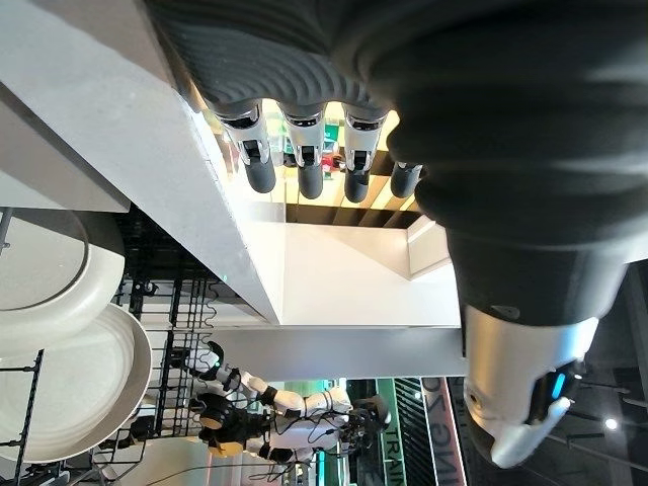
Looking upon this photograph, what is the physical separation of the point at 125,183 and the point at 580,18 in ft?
0.580

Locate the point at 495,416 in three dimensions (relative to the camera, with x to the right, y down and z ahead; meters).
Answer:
(0.072, 0.068, 0.139)

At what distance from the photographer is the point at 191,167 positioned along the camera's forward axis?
0.507ft

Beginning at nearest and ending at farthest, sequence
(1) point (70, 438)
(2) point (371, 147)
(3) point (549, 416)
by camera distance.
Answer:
(3) point (549, 416), (2) point (371, 147), (1) point (70, 438)

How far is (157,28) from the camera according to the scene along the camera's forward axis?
0.283 feet

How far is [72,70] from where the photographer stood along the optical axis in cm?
9.6

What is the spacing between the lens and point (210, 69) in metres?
0.101

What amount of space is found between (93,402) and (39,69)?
442mm

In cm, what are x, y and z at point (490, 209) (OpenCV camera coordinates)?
(3.6, -1.2, 7.2)

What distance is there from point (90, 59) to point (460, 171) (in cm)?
11.0

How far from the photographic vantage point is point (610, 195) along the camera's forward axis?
63mm

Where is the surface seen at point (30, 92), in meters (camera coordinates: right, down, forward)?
(-0.095, -0.054, 0.100)

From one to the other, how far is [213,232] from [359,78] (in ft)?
0.606

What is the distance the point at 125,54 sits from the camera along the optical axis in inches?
3.68

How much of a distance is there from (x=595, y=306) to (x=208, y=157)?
0.161 m

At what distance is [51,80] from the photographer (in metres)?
0.098

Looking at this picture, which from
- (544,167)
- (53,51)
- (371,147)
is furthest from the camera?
(371,147)

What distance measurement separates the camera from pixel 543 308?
3.45 inches

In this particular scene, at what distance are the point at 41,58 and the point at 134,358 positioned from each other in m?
0.435

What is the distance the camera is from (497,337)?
105 millimetres

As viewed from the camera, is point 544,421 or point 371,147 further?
point 371,147

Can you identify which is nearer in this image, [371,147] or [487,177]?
[487,177]

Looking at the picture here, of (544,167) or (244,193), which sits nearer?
(544,167)
